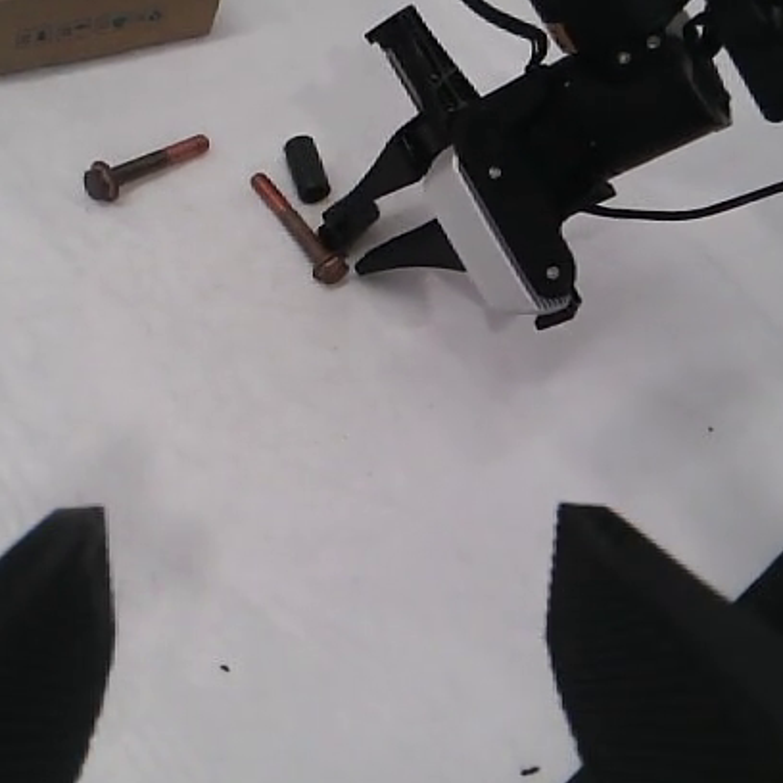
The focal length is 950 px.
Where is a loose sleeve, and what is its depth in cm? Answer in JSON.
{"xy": [309, 166], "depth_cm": 51.7}
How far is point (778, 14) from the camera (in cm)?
32.8
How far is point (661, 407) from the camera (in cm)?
52.4
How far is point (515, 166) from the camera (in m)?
0.386
